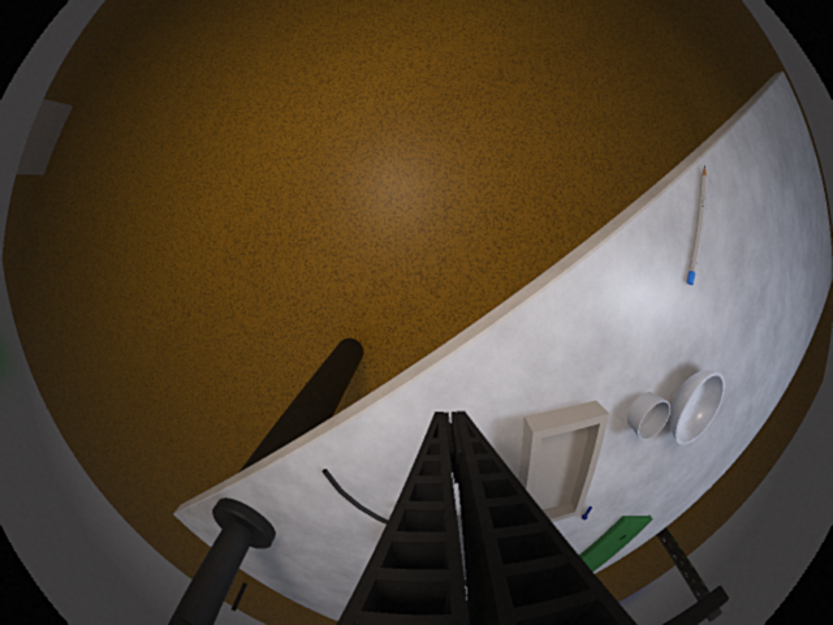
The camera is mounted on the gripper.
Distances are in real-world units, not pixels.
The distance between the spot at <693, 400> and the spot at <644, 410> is 102 mm.
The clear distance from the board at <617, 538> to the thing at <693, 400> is 148 mm.
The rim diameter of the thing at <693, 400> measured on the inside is 80 mm.
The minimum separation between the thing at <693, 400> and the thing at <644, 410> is 11 mm.
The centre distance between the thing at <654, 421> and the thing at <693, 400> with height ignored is 76 mm.
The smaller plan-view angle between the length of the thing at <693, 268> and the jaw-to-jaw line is 76°.
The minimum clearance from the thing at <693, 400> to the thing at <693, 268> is 92 mm.
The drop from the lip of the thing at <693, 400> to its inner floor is 23 mm.
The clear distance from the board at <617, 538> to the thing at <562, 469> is 131 mm.
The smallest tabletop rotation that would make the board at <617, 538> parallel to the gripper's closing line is 65°.
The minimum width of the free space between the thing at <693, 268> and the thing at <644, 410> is 110 mm.
